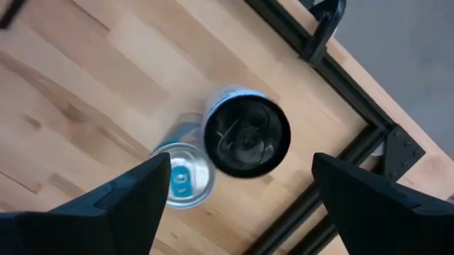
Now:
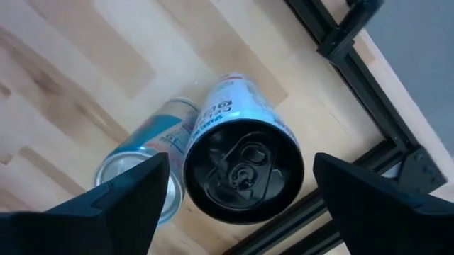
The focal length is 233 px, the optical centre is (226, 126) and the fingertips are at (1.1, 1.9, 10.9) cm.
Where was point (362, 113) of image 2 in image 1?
[344, 105]
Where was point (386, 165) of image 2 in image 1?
[373, 145]
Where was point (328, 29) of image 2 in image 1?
[305, 40]
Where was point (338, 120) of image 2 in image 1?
[326, 113]
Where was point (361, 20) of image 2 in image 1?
[328, 29]
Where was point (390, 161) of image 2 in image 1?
[375, 141]
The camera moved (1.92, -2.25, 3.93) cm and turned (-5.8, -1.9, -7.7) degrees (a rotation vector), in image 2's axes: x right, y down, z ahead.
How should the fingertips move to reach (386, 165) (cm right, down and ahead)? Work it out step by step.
Match in image 1: (373, 145)
Lens distortion: small
Without the rotation = (373, 145) rotated by (5.8, 1.9, 7.7) degrees = (380, 142)
Shift in y = 142 - 165 = -23 px
Pixels from centre = 142 - 126 = 16 px
Depth = (focal length · move down - pixels from centre · move ahead) / shift = (233 · (-2.25) - 16 · 3.93) / (-23) = (-524.25 - 62.88) / (-23) = -587.13 / (-23) = 25.5 cm
Right of the camera ≈ 17.9 cm
Down from the camera ≈ 4.3 cm
From the fingertips = (right, down, depth) - fingertips = (17.9, 4.3, 25.5) - (1.1, 1.9, 10.9) = (16.8, 2.4, 14.6) cm
If I closed now, would that point be between the fingertips? no
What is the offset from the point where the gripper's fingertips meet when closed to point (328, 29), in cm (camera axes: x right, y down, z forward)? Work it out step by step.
Match in image 1: (305, 40)
Lens distortion: small
Without the rotation = (305, 40) rotated by (5.8, 1.9, 7.7) degrees = (330, 24)
Shift in y = 24 - 29 = -5 px, too small to triangulate
Depth ≈ 21.6 cm
Right of the camera ≈ 9.6 cm
Down from the camera ≈ -9.1 cm
From the fingertips = (right, down, depth) - fingertips = (9.6, -9.1, 21.6) - (1.1, 1.9, 10.9) = (8.5, -11.0, 10.7) cm
If I closed now, would that point be between the fingertips? no
